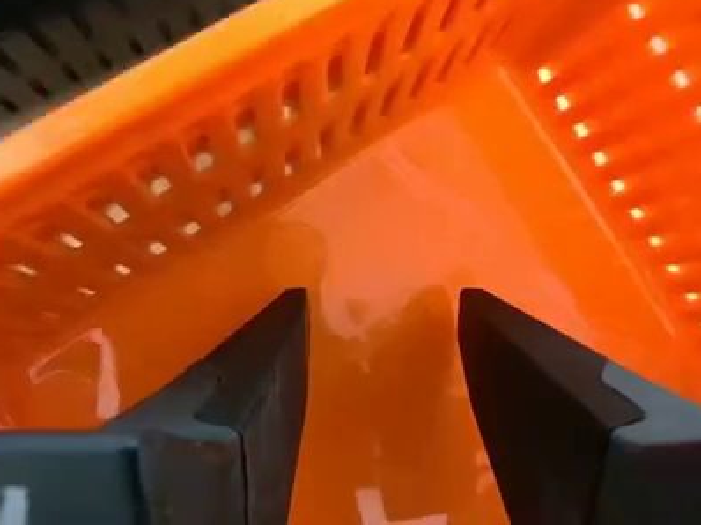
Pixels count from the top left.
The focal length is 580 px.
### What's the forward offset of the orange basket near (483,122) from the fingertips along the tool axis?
Roughly 4.2 cm ahead of the tips.

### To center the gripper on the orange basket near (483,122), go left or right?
My answer: right.

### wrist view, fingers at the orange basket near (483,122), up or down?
Move up in the image.

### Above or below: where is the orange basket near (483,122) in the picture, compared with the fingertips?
The orange basket near (483,122) appears above the fingertips in the picture.

